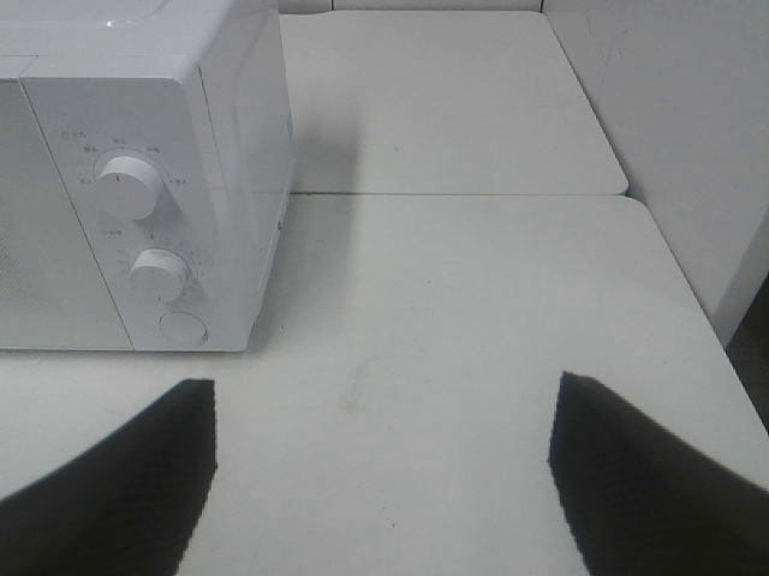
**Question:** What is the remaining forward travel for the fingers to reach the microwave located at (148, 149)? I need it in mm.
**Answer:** 267 mm

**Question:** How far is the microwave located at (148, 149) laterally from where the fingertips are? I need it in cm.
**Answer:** Left: 13.7 cm

